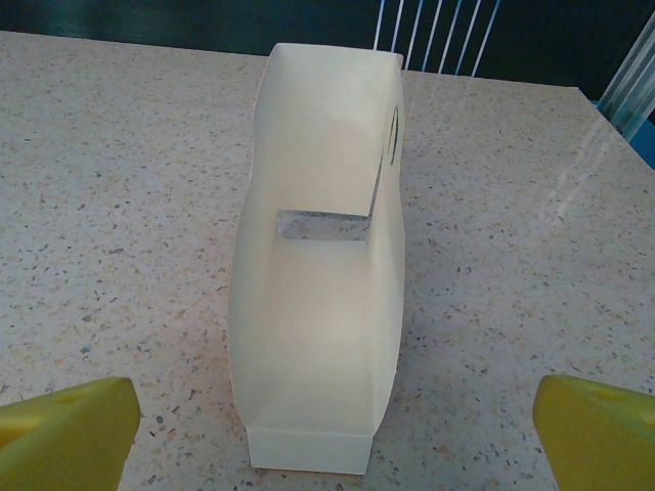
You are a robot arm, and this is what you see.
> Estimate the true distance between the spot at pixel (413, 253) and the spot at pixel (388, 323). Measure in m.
0.114 m
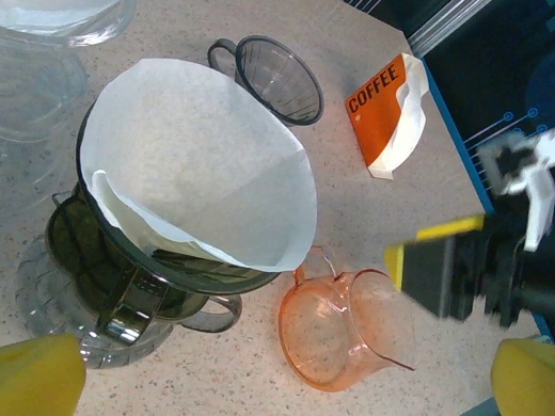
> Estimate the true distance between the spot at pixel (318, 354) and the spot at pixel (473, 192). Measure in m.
0.517 m
